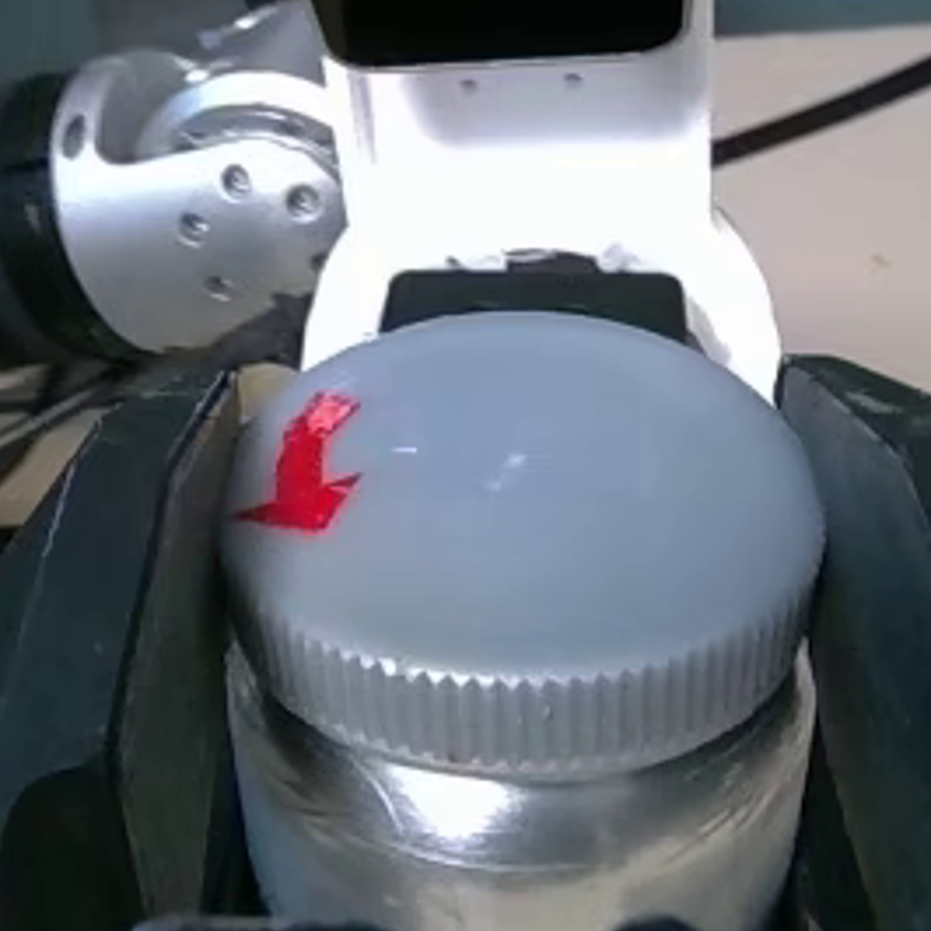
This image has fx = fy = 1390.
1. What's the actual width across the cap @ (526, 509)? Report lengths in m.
0.049 m.
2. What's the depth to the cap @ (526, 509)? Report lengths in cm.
11.4 cm.
